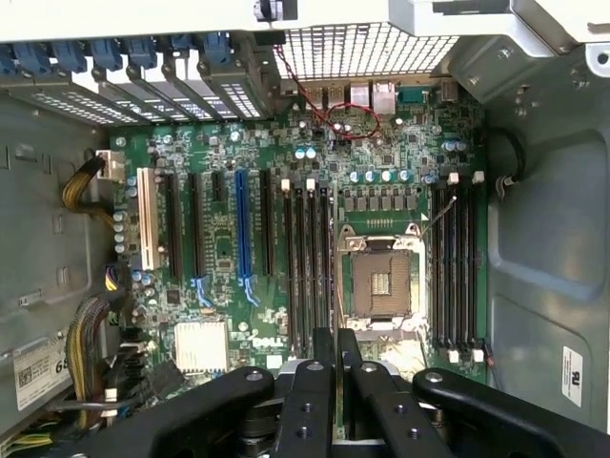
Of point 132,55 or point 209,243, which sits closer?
point 132,55

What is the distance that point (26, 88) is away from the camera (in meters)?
0.219

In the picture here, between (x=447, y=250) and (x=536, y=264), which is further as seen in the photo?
(x=447, y=250)

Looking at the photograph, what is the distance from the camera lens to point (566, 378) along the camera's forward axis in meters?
0.219

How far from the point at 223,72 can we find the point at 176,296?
0.201 m

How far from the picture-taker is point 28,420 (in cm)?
24.3

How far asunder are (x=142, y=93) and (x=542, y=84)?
24.3 cm

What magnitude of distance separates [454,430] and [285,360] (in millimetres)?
249

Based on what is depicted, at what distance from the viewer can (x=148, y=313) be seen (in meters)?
0.334

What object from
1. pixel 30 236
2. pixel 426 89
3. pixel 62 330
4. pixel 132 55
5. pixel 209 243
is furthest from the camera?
pixel 209 243

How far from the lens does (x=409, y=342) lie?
1.069 ft

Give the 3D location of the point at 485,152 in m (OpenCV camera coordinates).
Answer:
(0.153, -0.068, 0.314)

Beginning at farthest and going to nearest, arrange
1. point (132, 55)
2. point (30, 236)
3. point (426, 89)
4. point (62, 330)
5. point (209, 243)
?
point (209, 243), point (426, 89), point (62, 330), point (30, 236), point (132, 55)

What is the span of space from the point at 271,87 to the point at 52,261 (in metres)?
0.205

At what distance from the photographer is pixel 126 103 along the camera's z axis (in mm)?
261

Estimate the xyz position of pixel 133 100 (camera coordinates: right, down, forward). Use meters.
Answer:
(-0.117, -0.091, 0.255)

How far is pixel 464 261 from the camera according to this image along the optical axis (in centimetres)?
31.9

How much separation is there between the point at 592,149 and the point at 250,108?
214 mm

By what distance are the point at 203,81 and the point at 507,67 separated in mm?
172

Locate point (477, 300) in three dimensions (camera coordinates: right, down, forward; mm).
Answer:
(149, 57, 320)

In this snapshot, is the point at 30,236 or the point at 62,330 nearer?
the point at 30,236

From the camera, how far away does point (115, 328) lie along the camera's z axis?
0.329 meters

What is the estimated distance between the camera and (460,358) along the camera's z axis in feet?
1.028
